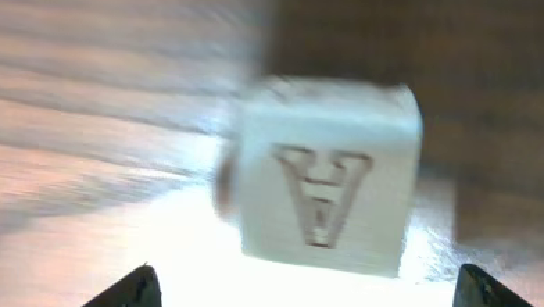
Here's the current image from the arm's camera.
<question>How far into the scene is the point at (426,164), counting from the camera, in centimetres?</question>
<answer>10.0cm</answer>
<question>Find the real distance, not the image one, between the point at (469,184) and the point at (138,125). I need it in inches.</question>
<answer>3.2in</answer>
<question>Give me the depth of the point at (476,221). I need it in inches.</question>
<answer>4.0in</answer>
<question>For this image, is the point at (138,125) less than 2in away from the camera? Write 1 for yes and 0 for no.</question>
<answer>0</answer>
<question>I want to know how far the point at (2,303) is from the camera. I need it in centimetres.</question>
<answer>14.7cm</answer>
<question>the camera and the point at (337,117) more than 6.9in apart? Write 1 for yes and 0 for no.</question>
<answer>0</answer>
